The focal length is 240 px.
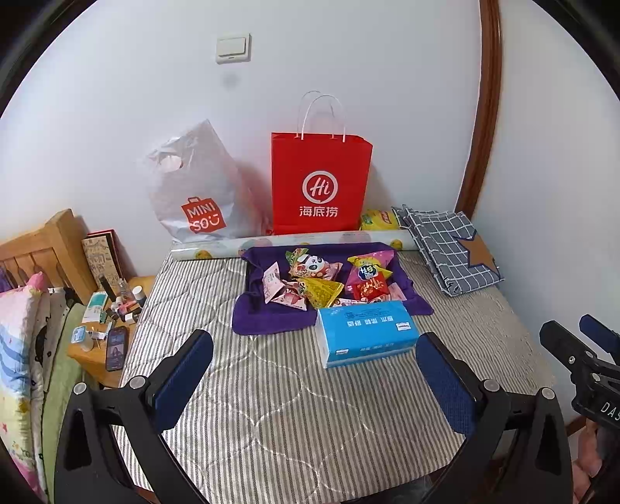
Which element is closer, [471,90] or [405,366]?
[405,366]

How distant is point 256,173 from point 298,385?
0.535 meters

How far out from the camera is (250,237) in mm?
578

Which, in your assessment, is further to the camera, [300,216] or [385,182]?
[385,182]

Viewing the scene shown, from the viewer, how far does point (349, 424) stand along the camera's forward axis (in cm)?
28.1

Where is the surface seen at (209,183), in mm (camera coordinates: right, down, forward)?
(-218, -167, 446)

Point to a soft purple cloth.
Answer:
(263, 314)

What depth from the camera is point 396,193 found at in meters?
0.723

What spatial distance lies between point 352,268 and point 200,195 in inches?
14.42

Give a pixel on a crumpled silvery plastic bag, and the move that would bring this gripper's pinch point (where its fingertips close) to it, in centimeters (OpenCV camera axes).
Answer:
[193,186], offset (-25.3, -19.8, 30.8)

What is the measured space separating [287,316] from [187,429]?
0.248 meters

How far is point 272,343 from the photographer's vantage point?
0.387 meters

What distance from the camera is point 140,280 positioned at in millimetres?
717

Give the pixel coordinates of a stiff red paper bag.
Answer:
(319, 184)

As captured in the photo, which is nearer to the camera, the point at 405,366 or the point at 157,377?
the point at 157,377

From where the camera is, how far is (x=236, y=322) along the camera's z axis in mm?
386

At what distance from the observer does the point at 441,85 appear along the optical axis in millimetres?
502

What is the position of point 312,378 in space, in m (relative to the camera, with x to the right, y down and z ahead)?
(-0.003, 0.176, 0.340)

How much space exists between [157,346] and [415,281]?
57.1cm

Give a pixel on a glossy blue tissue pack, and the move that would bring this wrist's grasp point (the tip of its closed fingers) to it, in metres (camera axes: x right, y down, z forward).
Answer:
(364, 331), offset (0.076, 0.067, 0.216)

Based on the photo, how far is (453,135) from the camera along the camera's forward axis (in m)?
0.611
